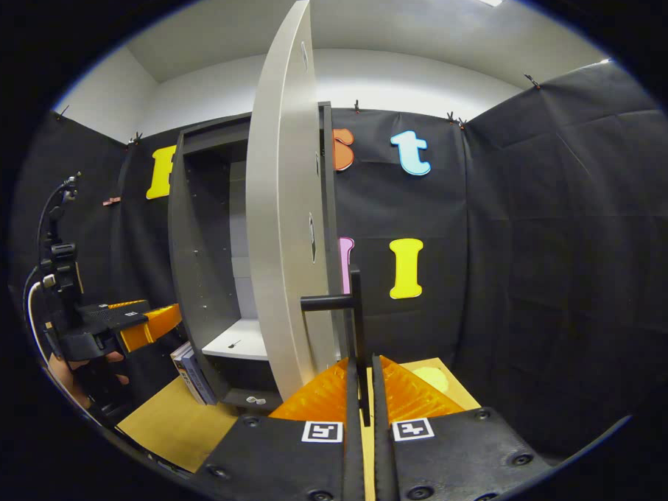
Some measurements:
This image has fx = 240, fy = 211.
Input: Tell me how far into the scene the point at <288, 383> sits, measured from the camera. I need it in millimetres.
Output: 96 millimetres.
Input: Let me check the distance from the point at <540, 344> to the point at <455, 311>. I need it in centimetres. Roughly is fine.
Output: 50 centimetres.
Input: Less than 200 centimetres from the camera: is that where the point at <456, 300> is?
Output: Yes.
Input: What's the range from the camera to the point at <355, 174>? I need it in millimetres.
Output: 938 millimetres.
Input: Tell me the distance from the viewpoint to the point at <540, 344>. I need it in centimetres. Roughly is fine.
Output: 50 centimetres.
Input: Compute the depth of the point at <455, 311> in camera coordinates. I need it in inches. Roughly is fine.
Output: 39 inches.
